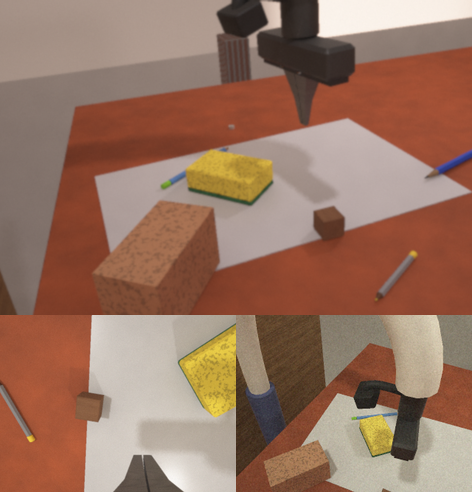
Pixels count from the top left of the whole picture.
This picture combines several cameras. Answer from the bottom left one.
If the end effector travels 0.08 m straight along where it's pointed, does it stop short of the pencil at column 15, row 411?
yes
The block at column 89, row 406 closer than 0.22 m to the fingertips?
yes
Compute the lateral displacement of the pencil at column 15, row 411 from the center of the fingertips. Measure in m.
left by 0.15 m
